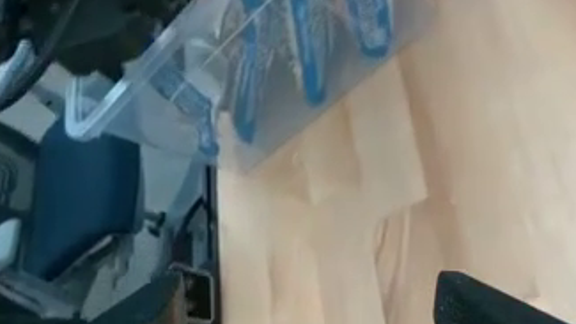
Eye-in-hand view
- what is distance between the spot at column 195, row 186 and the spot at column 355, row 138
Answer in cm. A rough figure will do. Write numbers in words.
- Eighteen centimetres.
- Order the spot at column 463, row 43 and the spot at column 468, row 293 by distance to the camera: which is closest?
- The spot at column 468, row 293.
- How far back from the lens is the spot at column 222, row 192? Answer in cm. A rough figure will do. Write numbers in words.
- Fifty centimetres.
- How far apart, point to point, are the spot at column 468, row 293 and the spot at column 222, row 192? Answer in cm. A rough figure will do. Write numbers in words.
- Forty-two centimetres.
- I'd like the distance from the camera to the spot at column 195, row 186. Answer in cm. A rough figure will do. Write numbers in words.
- Fifty-three centimetres.
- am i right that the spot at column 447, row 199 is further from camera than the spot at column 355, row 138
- Nope.
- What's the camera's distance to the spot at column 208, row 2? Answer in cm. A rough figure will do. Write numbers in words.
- Thirty-three centimetres.
